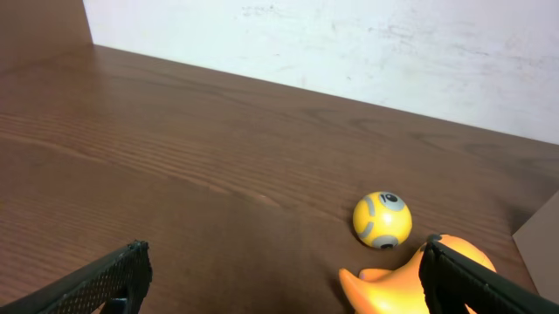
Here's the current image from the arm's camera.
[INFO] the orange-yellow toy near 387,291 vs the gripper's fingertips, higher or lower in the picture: lower
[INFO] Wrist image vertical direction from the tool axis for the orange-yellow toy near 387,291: down
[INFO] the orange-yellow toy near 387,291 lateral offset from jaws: right by 7.7 centimetres
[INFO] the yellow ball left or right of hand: right
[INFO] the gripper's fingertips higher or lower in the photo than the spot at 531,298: higher
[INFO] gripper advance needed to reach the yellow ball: 15.1 centimetres
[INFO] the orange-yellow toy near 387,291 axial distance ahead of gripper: 6.9 centimetres
